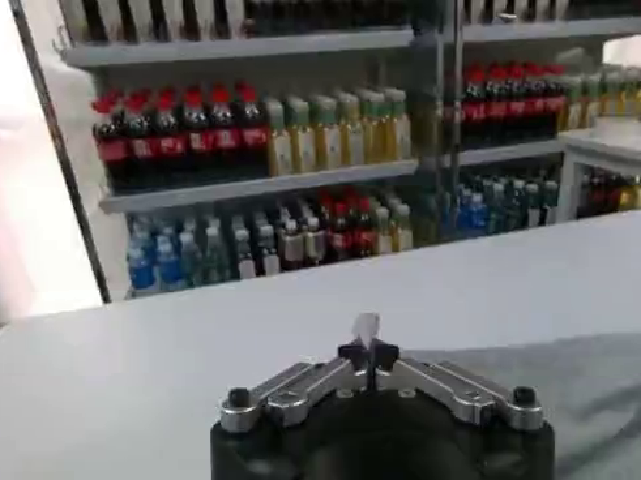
[INFO] farther item, point x=229, y=192 vs point x=31, y=187: point x=31, y=187
[INFO] point x=251, y=348 depth value (millimetres): 380
[INFO] deeper of point x=381, y=31 and point x=25, y=226: point x=25, y=226
[INFO] depth at point x=118, y=462 (millimetres): 281
[INFO] depth at point x=315, y=84 (millimetres): 1470
[INFO] Euclidean distance point x=381, y=31 to point x=31, y=187 (millimetres): 1385
